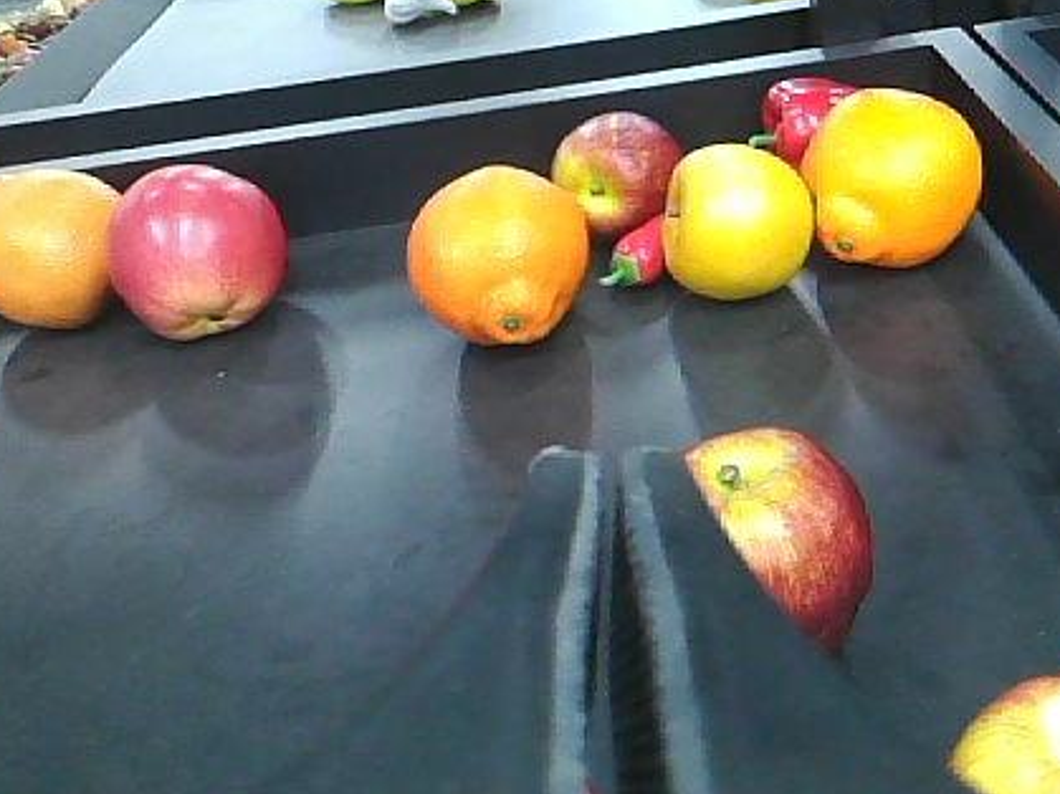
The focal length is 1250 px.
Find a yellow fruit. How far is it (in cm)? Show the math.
Position in the image: (739, 221)
Edges: (738, 145), (738, 299)
Apparent size = 299 − 145 = 154 px
Real size ≈ 8.0 cm
Distance = focal length × real size ÷ apparent size = 1250 × 8.0 ÷ 154 = 64.9 cm
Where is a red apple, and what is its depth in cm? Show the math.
Position in the image: (198, 238)
Edges: (112, 252), (287, 252)
Apparent size = 287 − 112 = 175 px
Real size ≈ 9.3 cm
Distance = focal length × real size ÷ apparent size = 1250 × 9.3 ÷ 175 = 66.4 cm
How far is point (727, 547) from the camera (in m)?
0.096
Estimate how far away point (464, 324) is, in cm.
64.0
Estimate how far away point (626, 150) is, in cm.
72.4
